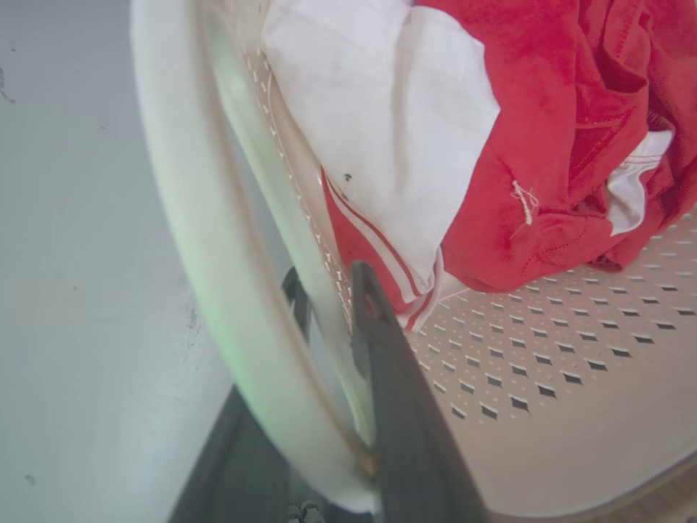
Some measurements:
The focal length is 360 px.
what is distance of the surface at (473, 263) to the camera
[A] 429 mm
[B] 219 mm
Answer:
B
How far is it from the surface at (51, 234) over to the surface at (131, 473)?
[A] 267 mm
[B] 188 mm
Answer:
A
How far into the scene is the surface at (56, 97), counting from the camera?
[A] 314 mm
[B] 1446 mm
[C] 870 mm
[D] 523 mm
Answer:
A
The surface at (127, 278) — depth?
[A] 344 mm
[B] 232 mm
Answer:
A
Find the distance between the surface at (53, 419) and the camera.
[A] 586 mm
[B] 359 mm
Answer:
B
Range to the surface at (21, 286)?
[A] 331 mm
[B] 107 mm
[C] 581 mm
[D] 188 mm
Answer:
A
